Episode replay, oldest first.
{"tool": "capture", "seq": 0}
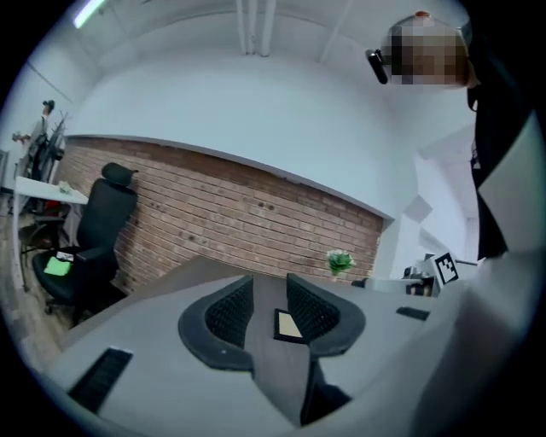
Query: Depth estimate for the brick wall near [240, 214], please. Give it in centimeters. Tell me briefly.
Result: It's about 85.3cm away.
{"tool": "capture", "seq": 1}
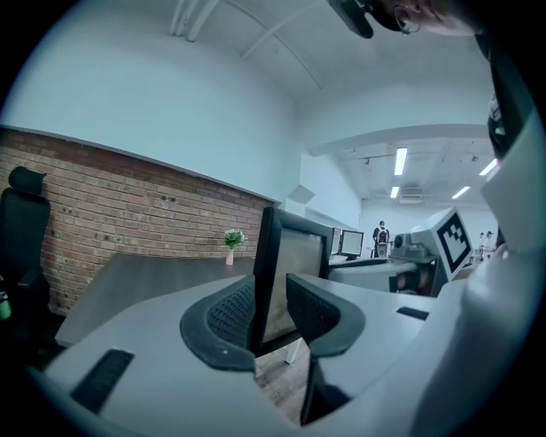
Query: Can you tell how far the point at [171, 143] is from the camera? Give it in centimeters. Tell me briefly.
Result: About 70.2cm.
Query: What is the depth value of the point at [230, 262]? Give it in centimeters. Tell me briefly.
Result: Roughly 102.3cm.
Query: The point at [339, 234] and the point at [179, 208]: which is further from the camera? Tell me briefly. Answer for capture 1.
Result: I think the point at [339, 234].
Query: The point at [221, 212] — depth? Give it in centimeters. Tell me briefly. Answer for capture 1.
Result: That's 114.4cm.
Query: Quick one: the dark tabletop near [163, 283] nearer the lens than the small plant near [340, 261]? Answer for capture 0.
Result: yes
